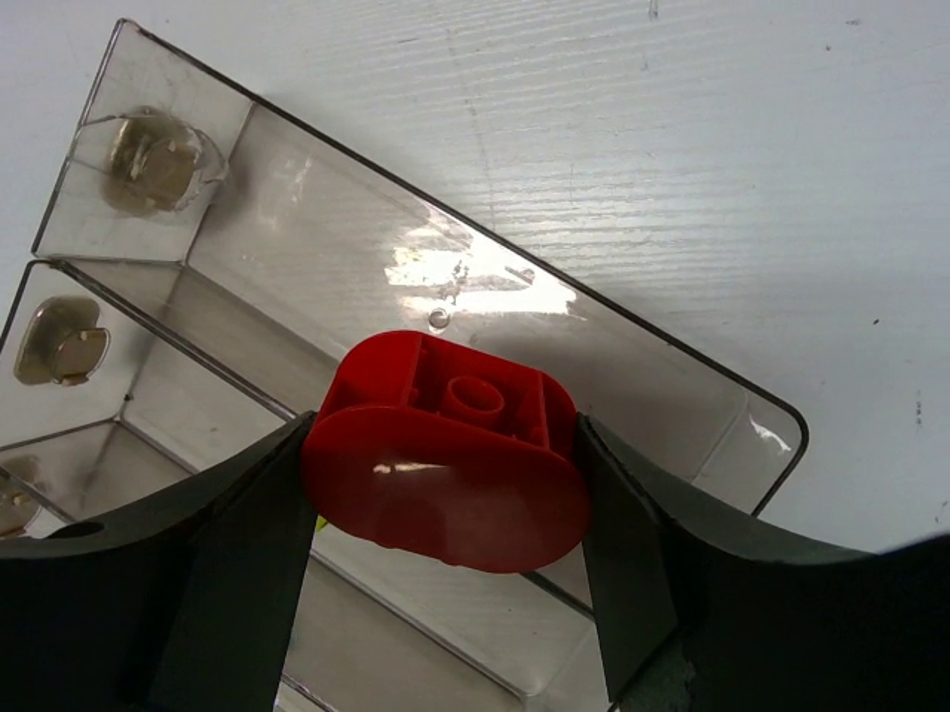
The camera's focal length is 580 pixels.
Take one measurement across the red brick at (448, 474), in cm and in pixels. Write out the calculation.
True size ~ 4.9 cm
Edges: (422, 555), (489, 355)
Size in the image = sqrt((489 - 422)**2 + (555 - 355)**2) = 211 px
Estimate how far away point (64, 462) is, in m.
0.251
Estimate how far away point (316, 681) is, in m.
0.259
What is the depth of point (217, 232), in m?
0.242
